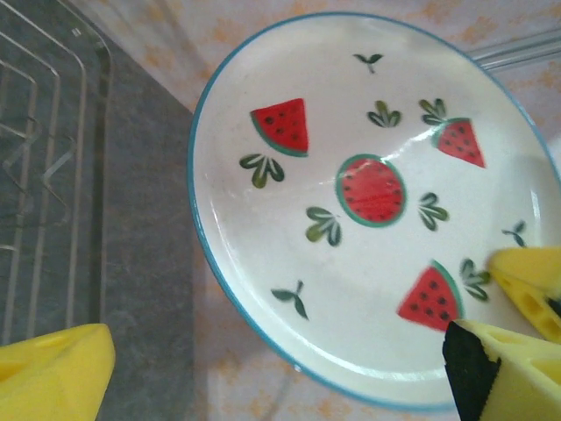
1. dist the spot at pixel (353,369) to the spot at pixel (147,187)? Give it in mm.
Straight line: 469mm.
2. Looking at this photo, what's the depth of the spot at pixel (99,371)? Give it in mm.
Depth: 87mm.
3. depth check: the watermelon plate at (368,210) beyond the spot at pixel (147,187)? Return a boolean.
false
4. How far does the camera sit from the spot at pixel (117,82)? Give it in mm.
That's 501mm.
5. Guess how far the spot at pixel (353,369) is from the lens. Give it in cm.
About 13.9cm from the camera.
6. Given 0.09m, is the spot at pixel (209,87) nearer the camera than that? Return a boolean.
false
